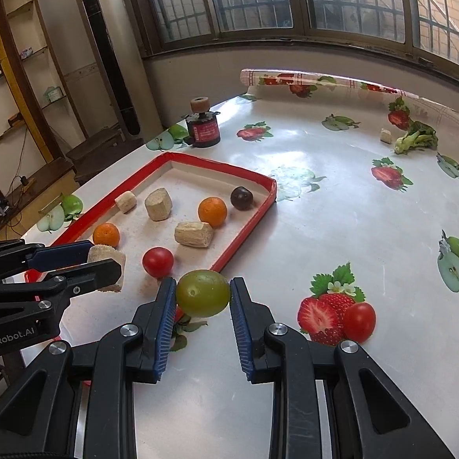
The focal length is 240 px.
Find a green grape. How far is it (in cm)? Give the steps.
Pixel: (204, 292)
Opposite edges: (203, 269), (203, 318)
Apparent size = 318 - 269 = 49 px
Actual size ≈ 2.5 cm
Distance = focal length * actual size / apparent size = 240 * 2.5 / 49 = 12.2 cm
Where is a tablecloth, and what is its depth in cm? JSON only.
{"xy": [332, 207], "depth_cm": 27.0}
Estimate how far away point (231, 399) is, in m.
0.154
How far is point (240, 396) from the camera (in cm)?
15.4
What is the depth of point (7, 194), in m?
1.583
